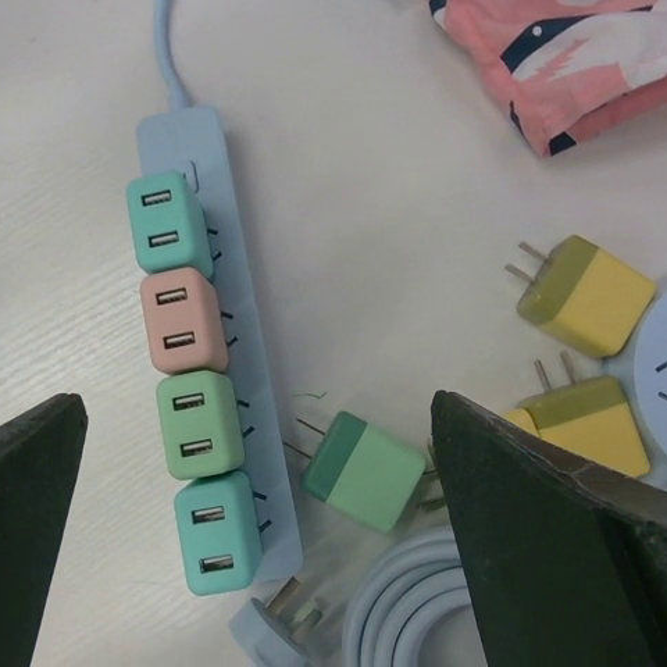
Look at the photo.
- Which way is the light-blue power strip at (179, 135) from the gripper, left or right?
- left
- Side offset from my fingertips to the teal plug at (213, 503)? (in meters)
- left 0.016 m
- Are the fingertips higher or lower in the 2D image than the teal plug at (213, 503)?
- higher
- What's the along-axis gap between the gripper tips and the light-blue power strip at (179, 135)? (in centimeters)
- 18.4 cm
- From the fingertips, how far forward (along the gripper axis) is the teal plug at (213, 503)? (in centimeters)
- 1.1 cm
